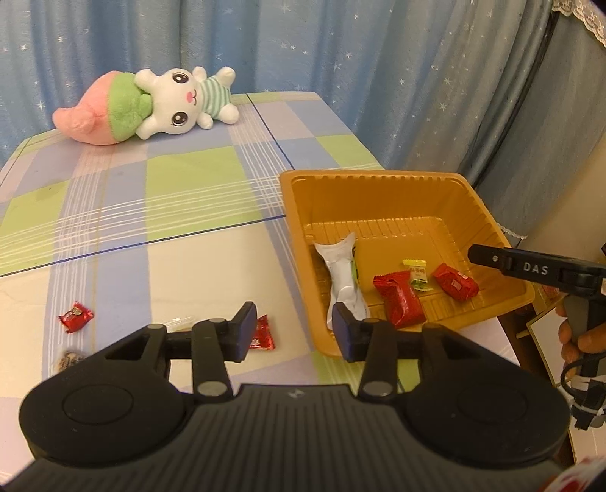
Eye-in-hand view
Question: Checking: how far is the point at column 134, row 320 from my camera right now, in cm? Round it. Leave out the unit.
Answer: 25

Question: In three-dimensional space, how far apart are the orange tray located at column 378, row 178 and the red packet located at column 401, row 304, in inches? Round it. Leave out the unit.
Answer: 6

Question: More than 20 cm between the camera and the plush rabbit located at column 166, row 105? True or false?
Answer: true

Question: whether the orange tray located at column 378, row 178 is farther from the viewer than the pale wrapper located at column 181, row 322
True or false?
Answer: true

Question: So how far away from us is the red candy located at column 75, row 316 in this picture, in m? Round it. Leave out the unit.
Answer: 0.22

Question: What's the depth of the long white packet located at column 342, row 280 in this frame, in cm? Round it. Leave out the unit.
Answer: 28

